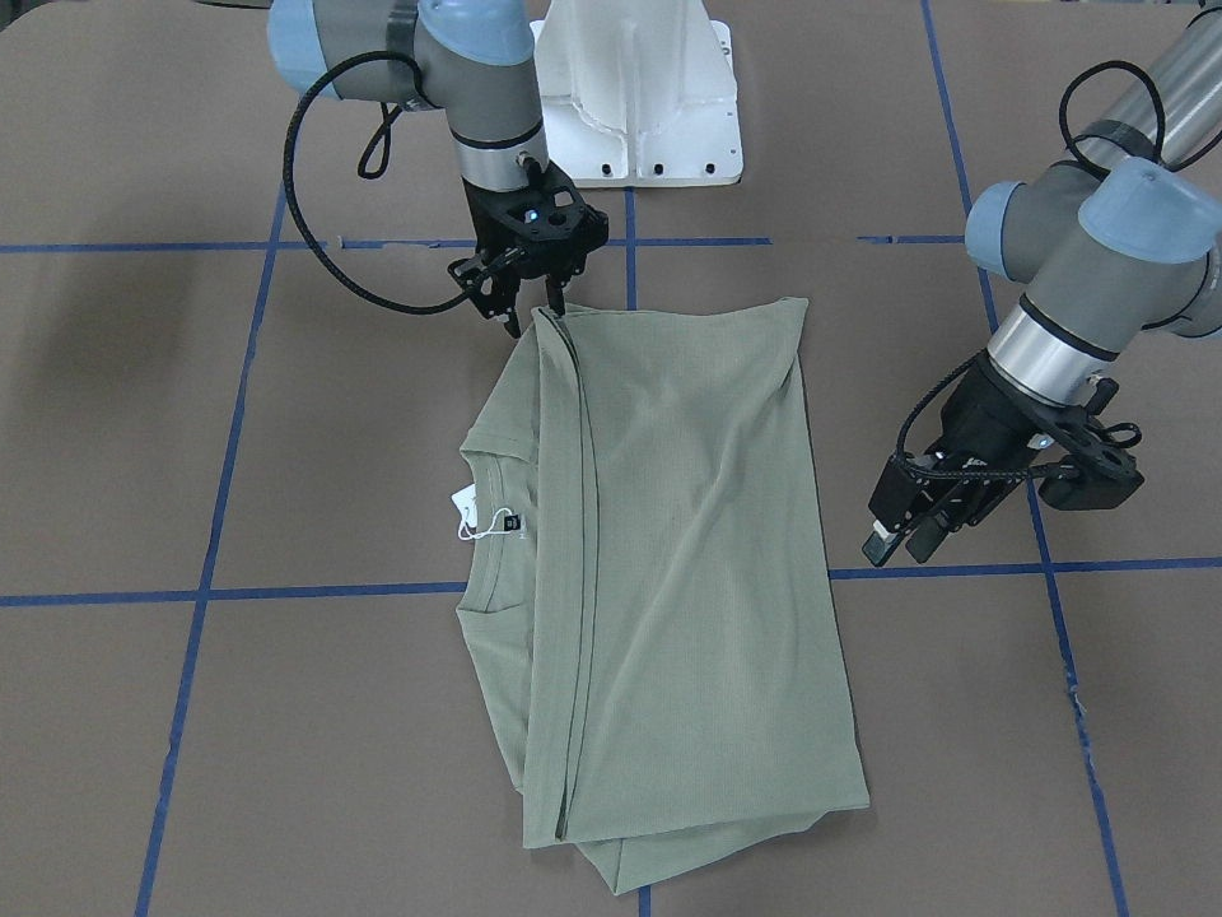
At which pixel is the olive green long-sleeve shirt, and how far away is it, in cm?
(649, 610), 80.8 cm
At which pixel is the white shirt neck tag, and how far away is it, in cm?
(465, 502), 85.4 cm
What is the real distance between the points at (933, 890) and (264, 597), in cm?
64.5
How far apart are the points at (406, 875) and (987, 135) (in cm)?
102.2
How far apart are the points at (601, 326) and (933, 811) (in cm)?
56.6
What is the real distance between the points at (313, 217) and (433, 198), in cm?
13.6
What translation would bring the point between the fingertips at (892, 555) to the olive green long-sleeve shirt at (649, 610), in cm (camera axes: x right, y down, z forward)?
-20.2, 6.0, 9.6
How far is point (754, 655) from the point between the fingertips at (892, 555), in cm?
16.9
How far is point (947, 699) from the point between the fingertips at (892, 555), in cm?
18.3
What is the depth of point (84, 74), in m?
1.07
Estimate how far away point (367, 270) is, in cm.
96.9
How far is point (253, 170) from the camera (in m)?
1.02
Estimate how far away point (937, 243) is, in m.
1.02
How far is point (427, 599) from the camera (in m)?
0.82
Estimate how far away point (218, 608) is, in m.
0.81
